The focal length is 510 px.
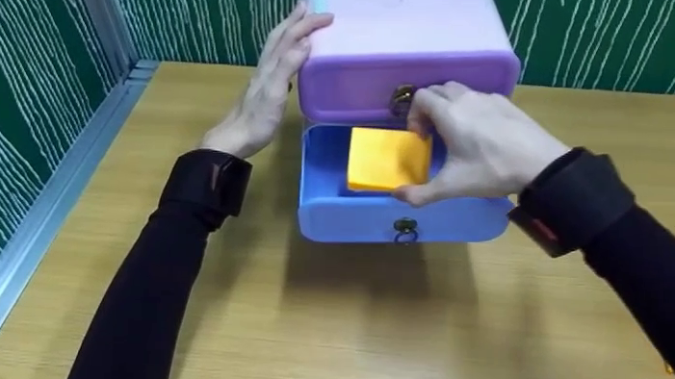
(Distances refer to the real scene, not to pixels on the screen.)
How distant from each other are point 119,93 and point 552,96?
0.676 m

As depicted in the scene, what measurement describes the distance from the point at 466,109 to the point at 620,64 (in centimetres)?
52.1

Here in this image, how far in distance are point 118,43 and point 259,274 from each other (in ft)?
1.701

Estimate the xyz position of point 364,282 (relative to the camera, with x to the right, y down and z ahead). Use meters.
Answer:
(0.030, 0.102, 0.550)

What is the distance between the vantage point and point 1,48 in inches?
24.64

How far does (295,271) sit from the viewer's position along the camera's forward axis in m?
0.562

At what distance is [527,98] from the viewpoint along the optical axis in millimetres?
746

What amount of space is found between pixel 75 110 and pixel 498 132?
0.666 meters

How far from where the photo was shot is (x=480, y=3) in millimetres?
512

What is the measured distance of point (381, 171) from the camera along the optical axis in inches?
18.33

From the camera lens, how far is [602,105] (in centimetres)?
71.8

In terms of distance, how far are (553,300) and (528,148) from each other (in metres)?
0.225

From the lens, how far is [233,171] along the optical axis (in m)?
0.461

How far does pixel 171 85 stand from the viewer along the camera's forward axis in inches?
32.15

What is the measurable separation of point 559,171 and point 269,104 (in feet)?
0.783

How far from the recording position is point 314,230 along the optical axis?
1.540 feet

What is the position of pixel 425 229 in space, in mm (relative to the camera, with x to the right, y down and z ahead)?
(84, 38, 484)

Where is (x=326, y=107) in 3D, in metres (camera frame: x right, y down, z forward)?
(-0.010, -0.077, 0.485)
